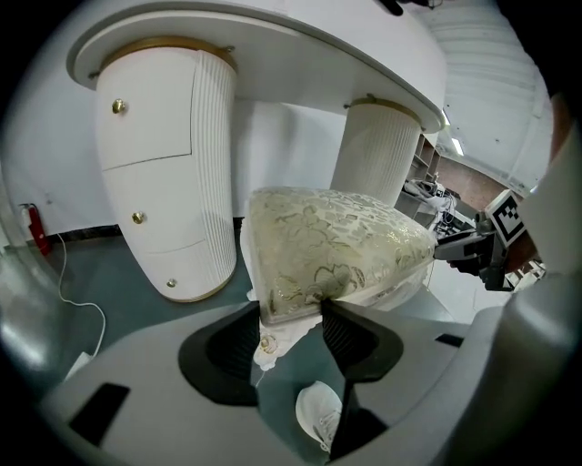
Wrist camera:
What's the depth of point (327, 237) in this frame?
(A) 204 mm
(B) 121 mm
(B)

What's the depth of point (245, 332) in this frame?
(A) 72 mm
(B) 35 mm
(A)

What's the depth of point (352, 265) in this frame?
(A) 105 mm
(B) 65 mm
(A)

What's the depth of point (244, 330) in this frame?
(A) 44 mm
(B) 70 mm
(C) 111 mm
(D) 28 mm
(B)

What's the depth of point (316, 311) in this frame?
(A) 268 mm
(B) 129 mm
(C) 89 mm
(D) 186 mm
(C)

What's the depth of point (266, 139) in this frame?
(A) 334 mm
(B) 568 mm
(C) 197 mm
(B)

